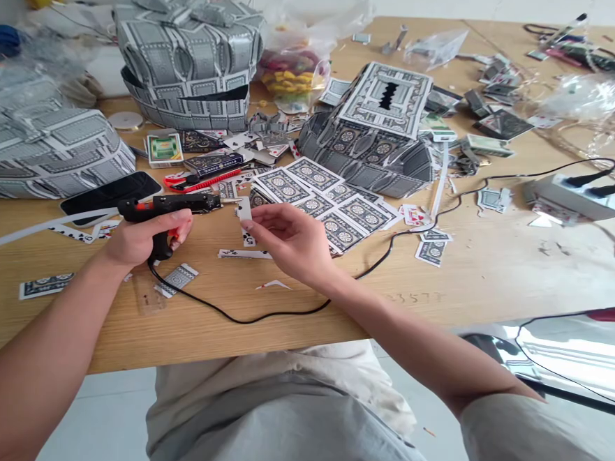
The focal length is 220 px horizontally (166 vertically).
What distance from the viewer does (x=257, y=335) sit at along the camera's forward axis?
0.277m

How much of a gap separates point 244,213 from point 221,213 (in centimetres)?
11.0

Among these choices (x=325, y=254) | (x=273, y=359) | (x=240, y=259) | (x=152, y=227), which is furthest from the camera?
(x=273, y=359)

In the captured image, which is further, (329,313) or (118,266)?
(329,313)

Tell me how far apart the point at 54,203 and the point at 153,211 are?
260mm

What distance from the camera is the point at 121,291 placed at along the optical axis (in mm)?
246

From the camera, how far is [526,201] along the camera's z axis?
547mm

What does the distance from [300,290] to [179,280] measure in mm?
174

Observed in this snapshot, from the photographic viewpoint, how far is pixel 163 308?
0.252 meters

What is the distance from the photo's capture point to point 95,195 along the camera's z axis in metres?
0.297

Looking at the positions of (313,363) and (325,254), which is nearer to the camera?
(325,254)

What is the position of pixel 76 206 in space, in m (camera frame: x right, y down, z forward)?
(-0.383, -0.053, 0.286)

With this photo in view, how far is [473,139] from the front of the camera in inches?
23.02

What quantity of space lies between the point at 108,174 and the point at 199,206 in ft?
0.749

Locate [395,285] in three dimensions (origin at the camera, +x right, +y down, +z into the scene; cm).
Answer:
(12.6, 11.1, 37.4)

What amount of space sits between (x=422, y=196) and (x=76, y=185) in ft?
1.962

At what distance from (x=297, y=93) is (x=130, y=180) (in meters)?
0.434

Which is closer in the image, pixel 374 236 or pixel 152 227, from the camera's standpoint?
pixel 152 227

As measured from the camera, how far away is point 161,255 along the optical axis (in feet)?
0.774

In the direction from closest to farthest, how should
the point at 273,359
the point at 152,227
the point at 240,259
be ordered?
1. the point at 152,227
2. the point at 240,259
3. the point at 273,359

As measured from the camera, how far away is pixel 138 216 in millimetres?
187

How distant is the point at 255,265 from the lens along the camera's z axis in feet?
1.040

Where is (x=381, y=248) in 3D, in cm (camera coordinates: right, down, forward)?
(11.2, 3.8, 39.2)
